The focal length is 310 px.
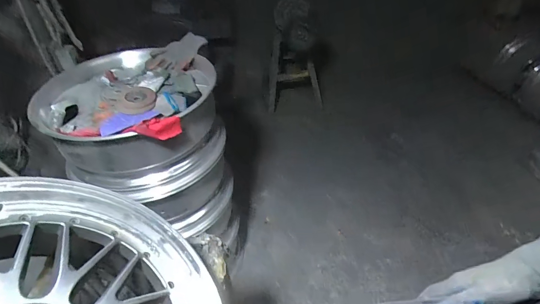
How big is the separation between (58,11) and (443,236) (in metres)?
1.73

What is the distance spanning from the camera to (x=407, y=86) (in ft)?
5.58

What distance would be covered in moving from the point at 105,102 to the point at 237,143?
1197 millimetres

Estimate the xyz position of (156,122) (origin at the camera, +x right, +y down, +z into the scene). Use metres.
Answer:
(-0.268, -0.071, 0.741)

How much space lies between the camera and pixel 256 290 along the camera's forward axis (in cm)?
122.2

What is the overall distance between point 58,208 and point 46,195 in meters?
0.03

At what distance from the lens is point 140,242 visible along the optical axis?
0.56 metres

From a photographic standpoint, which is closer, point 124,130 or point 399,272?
point 124,130

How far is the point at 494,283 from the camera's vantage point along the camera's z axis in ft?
1.35

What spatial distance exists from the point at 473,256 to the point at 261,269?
876mm

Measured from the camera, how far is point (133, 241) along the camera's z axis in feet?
1.82

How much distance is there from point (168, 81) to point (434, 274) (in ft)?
4.09

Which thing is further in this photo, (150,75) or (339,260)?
(339,260)

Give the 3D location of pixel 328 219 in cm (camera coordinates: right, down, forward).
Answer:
(28.6, 33.1, 153.1)

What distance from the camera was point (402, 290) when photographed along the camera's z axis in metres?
1.25

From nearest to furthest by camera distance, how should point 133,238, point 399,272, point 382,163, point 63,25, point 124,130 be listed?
point 133,238 → point 124,130 → point 63,25 → point 399,272 → point 382,163

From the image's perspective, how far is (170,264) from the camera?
557 millimetres

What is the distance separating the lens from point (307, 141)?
2.01 m

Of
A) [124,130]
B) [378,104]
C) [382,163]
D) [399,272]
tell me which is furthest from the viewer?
[382,163]

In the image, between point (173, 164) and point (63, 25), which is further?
point (63, 25)

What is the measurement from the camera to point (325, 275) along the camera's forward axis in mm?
1322

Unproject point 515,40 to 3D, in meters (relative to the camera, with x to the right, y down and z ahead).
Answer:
(1.417, -0.641, 1.810)

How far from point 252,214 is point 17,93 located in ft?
3.26
